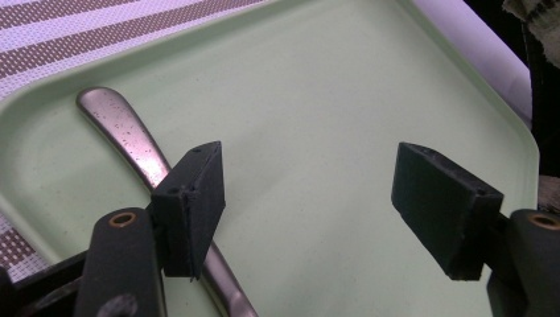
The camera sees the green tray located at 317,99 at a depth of 19 cm.
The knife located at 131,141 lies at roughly 12 cm from the camera.
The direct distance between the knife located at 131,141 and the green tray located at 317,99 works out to 12 cm.
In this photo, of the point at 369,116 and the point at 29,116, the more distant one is the point at 369,116.
